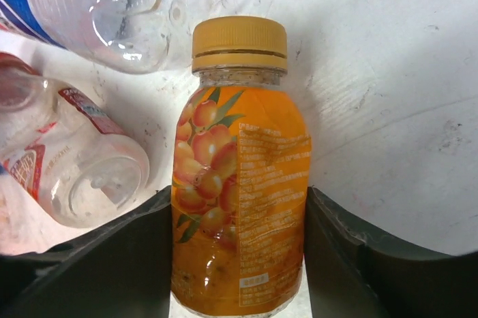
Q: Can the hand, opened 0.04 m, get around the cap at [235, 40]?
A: Yes
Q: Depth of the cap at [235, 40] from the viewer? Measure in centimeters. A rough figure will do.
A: About 10 cm from the camera.
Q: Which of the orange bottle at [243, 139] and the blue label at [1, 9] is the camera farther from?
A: The more distant is the blue label.
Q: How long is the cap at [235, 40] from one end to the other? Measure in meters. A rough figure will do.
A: It's about 0.04 m long.
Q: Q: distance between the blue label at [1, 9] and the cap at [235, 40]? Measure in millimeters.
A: ~137 mm
